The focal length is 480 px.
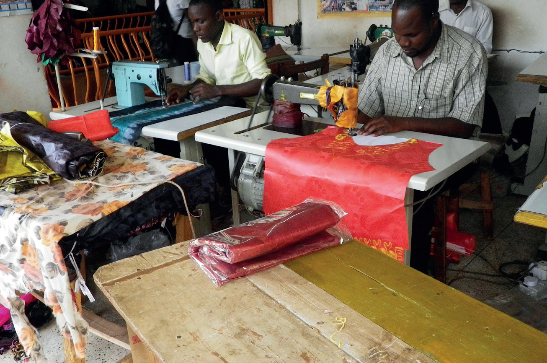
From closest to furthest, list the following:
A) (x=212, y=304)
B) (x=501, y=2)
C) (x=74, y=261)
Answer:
(x=212, y=304) → (x=74, y=261) → (x=501, y=2)

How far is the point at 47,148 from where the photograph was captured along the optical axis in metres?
1.65

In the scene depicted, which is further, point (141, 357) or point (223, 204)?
point (223, 204)

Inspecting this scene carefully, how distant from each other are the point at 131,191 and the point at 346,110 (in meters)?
0.88

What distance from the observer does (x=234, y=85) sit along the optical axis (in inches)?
107

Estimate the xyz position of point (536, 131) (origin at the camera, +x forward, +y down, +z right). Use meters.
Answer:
(3.25, -0.34, 1.79)

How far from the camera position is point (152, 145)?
2.44m

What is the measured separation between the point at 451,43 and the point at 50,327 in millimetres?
2252

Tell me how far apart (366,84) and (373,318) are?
174 centimetres

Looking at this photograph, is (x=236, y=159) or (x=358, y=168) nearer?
(x=358, y=168)

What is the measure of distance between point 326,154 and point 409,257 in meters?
0.47

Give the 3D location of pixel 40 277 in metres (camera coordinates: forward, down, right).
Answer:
(1.45, 0.29, -0.70)

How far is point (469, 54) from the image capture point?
2.14 m

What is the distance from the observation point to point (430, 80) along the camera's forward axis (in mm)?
2208

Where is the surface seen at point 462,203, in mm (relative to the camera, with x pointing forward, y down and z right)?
(2709, 123, 1072)

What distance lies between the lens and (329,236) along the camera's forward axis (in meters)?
1.24

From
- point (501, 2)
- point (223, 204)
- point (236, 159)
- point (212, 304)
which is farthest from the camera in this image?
point (501, 2)

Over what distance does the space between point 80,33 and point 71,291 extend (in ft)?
5.47

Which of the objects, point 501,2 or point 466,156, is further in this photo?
point 501,2

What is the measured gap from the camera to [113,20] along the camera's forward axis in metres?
7.30

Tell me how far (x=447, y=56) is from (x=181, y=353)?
1.83 metres

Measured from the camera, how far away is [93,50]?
8.12ft

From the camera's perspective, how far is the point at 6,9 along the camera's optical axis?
3136 mm
